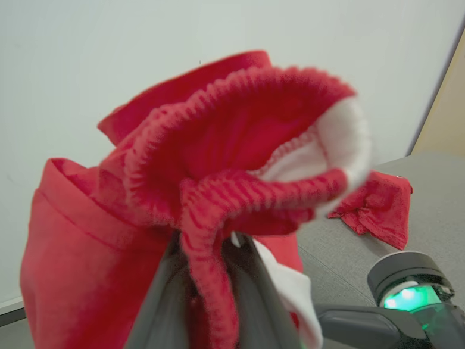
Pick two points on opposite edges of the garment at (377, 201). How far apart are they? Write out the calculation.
Real span ≈ 11.2 cm
Opposite edges: (366, 232), (387, 174)
Apparent span = √((387 - 366)² + (232 - 174)²) = 62 px
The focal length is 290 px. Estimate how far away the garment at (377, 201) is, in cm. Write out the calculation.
Distance from the camera = focal length · real span / apparent span = 290 · 11.2 / 62 = 52.4 cm
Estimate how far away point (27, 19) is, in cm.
46.3
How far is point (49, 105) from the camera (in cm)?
53.7
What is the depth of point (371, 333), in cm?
13.4
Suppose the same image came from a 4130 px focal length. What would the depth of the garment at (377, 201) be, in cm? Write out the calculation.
Distance from the camera = focal length · real span / apparent span = 4130 · 11.2 / 62 = 746.1 cm
